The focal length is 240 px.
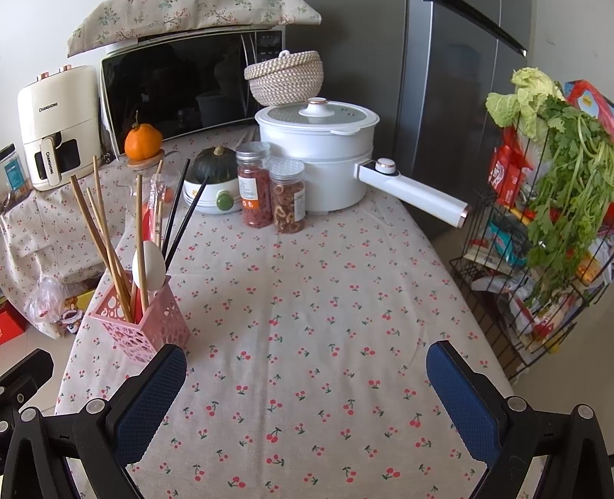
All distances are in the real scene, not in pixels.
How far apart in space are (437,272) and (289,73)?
46.9cm

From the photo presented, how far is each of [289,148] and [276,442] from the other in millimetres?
432

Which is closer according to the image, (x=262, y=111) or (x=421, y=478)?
(x=421, y=478)

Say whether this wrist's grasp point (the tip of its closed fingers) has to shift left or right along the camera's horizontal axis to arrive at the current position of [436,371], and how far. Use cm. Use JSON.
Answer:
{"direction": "right", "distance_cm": 5.0}

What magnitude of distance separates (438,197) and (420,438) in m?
0.350

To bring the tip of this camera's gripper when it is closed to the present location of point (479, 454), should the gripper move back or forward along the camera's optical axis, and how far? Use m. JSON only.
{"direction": "back", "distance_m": 0.072}

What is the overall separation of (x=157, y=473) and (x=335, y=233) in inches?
18.25

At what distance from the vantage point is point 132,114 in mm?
490

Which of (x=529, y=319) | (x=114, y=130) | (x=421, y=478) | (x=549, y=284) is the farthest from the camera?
(x=114, y=130)

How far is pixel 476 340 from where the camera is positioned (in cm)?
32.9

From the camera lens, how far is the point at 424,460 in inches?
8.52

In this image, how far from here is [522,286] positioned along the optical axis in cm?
40.9

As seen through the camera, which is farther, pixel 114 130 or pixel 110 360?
pixel 114 130

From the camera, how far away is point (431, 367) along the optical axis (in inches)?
4.00

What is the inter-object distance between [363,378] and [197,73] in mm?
703

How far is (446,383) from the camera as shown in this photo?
88mm

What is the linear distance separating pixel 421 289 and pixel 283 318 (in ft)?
0.700

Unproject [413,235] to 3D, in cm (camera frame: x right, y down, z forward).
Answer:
(20.1, -4.3, 51.2)

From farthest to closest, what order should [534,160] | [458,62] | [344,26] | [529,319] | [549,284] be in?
1. [344,26]
2. [458,62]
3. [529,319]
4. [534,160]
5. [549,284]

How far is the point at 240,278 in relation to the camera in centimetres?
42.5

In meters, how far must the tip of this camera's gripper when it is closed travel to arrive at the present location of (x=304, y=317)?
0.250

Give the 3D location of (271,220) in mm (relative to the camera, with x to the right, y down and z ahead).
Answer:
(-68, -72, 528)

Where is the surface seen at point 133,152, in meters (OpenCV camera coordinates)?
(-0.344, -0.208, 0.450)

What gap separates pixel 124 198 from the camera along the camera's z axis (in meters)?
0.619

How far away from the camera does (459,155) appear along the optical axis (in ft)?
2.625

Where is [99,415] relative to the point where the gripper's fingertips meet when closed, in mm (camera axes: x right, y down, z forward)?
(-62, 10, -74)

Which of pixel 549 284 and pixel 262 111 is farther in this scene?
pixel 262 111
